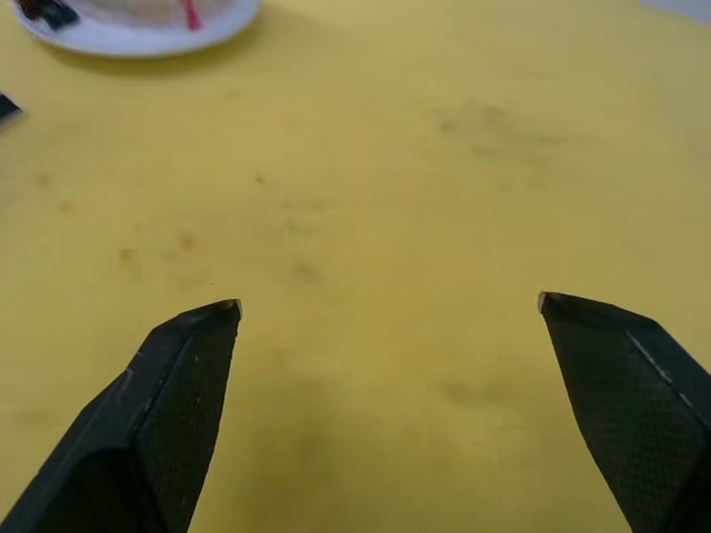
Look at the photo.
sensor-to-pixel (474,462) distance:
0.11 metres
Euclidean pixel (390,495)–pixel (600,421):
0.05 metres
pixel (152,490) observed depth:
0.06 metres
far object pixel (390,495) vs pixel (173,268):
pixel (173,268)
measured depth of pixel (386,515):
0.10 metres
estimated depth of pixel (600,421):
0.08 metres
